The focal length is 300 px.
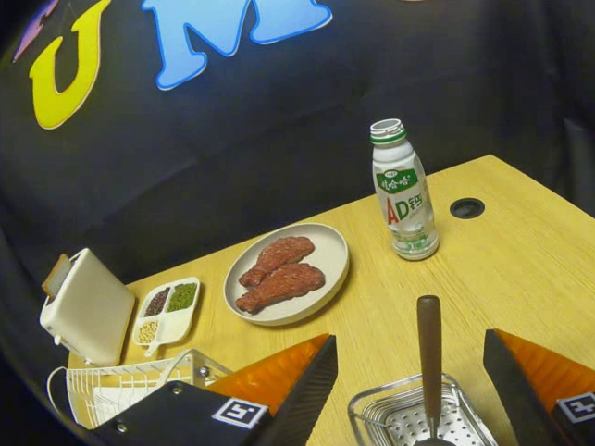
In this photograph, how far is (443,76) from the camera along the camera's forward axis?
46.1cm

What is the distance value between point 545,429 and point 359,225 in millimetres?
436

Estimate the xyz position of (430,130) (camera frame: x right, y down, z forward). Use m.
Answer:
(0.246, -0.211, 0.520)

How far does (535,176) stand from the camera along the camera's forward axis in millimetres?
560

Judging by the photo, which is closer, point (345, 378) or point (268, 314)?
point (345, 378)

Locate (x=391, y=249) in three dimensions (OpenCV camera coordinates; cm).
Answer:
(12.6, 4.1, 39.4)

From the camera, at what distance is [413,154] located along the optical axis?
0.941ft

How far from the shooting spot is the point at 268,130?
53.5cm

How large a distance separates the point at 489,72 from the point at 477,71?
27 millimetres

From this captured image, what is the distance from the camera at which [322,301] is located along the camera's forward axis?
0.340 m

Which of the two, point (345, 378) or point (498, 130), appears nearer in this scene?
point (345, 378)

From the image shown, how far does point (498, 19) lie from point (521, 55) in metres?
0.108

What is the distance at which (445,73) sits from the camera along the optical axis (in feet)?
1.500

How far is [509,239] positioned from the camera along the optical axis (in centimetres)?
30.6

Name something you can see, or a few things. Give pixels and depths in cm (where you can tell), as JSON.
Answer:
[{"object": "small drink bottle", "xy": [403, 191], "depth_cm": 29.5}, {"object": "beige plate", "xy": [328, 258], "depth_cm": 42.2}, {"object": "small metal mesh basket", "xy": [418, 430]}, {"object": "spoon", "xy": [430, 392], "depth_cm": 13.2}, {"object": "white toaster", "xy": [87, 307]}, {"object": "white wire dish rack", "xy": [121, 388]}]

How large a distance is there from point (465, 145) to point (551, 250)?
35.9cm

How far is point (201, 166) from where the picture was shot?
1.869ft

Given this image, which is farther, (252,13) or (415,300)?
(252,13)
